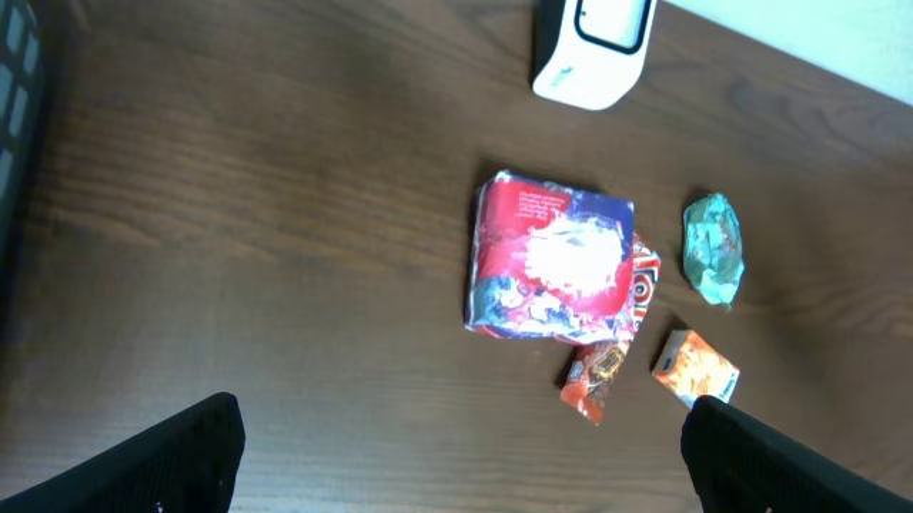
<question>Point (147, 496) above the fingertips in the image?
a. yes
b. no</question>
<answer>b</answer>
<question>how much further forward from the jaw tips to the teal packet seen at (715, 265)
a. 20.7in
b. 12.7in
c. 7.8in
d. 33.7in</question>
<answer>b</answer>
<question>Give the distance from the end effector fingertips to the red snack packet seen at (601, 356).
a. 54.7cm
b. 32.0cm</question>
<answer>b</answer>
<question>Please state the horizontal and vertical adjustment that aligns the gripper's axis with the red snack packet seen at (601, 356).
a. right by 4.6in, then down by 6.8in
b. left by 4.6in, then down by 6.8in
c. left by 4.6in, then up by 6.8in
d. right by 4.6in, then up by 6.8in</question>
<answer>a</answer>
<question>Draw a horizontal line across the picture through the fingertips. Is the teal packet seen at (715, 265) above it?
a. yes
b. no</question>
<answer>a</answer>
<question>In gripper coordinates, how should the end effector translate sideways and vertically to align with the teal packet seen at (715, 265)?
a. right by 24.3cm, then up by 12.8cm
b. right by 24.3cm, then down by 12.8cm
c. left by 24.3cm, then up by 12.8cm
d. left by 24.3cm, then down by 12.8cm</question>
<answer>b</answer>
